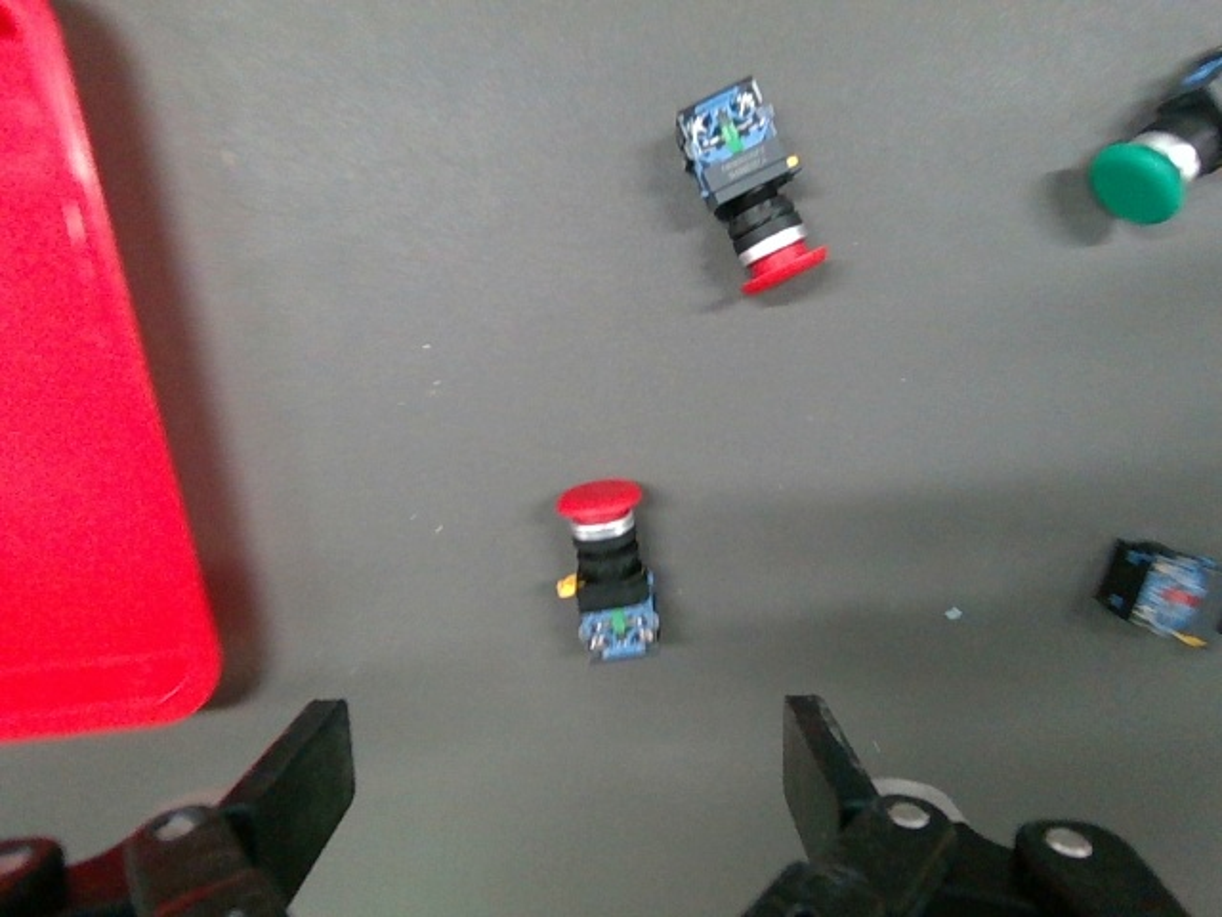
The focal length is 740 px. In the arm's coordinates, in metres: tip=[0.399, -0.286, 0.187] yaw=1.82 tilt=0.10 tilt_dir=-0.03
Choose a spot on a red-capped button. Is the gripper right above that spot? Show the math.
Red-capped button: pixel (596, 501)
Going straight down, the gripper lands at: (603, 541)
Error right in the image ≈ -0.002 m
Error up in the image ≈ 0.017 m
Image right, in the arm's axes = (cos(yaw), sin(yaw)) = (cos(1.82), sin(1.82)) = (-0.247, 0.969)
Image up, in the arm's axes = (-sin(yaw), cos(yaw)) = (-0.969, -0.247)
Move = error right * image right + error up * image up = -0.002 * (-0.247, 0.969) + 0.017 * (-0.969, -0.247) = (-0.016, -0.006) m
New position = tip + move = (0.399, -0.286) + (-0.016, -0.006) = (0.383, -0.292) m
Distance to move = sqrt((-0.016)^2 + (-0.006)^2) = 0.017 m
Lined up (within 0.02 m)? 0.017 < 0.02, so yes
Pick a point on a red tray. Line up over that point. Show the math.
Red tray: pixel (107, 639)
Going straight down, the gripper lands at: (603, 541)
Error right in the image ≈ -0.252 m
Error up in the image ≈ -0.056 m
Image right, in the arm's axes = (cos(yaw), sin(yaw)) = (cos(1.82), sin(1.82)) = (-0.247, 0.969)
Image up, in the arm's axes = (-sin(yaw), cos(yaw)) = (-0.969, -0.247)
Move = error right * image right + error up * image up = -0.252 * (-0.247, 0.969) + (-0.056) * (-0.969, -0.247) = (0.117, -0.230) m
New position = tip + move = (0.399, -0.286) + (0.117, -0.230) = (0.516, -0.516) m
Distance to move = sqrt(0.117^2 + (-0.230)^2) = 0.258 m
Lined up to begin with (within 0.02 m)? 0.258 >= 0.02, so no
